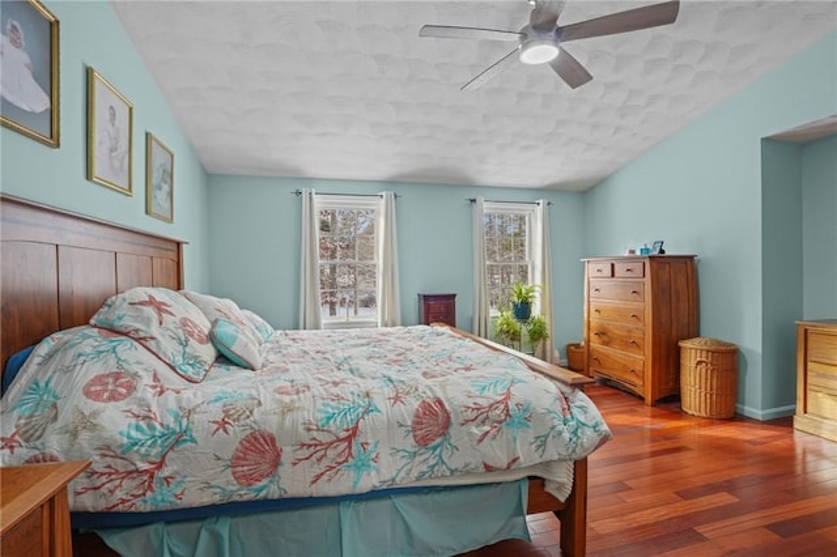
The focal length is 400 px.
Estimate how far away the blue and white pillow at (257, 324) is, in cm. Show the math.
Edges: (243, 309), (271, 337)
True span ≈ 27.1 cm
Span in the image = √((271 − 243)² + (337 − 309)²) = 40 px
Distance from the camera = focal length × true span ÷ span in the image = 400 × 27.1 ÷ 40 = 271.0 cm
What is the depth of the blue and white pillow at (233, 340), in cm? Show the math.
Edges: (211, 324), (262, 364)
True span ≈ 29.7 cm
Span in the image = √((262 − 211)² + (364 − 324)²) = 65 px
Distance from the camera = focal length × true span ÷ span in the image = 400 × 29.7 ÷ 65 = 182.8 cm
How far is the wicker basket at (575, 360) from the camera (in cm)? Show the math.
Edges: (575, 342), (577, 372)
True span ≈ 37.2 cm
Span in the image = √((577 − 575)² + (372 − 342)²) = 30 px
Distance from the camera = focal length × true span ÷ span in the image = 400 × 37.2 ÷ 30 = 496.0 cm
